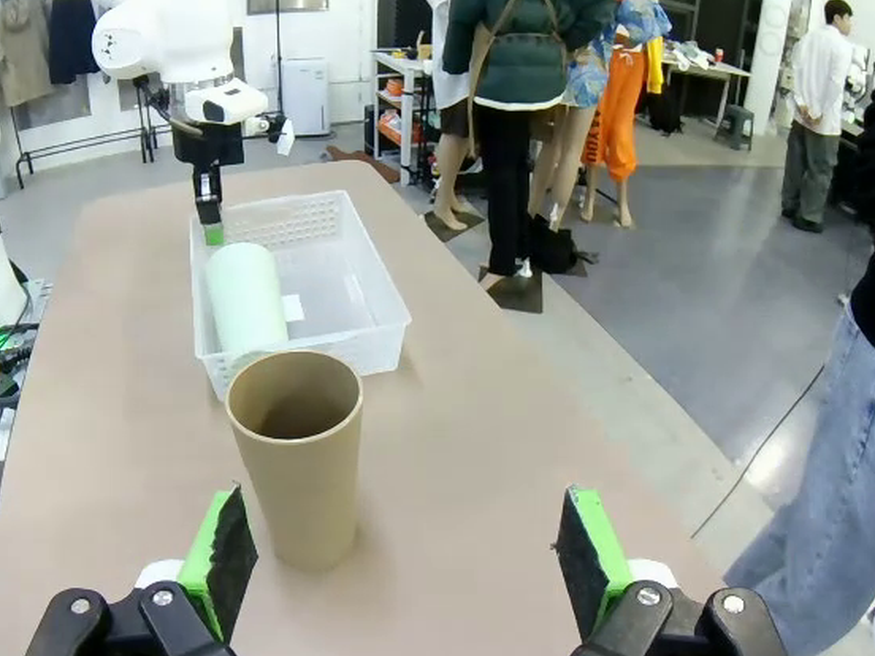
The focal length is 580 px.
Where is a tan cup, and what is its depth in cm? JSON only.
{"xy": [295, 472], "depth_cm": 33.7}
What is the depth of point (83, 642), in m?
0.075
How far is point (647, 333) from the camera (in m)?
2.170
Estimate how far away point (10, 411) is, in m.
0.723
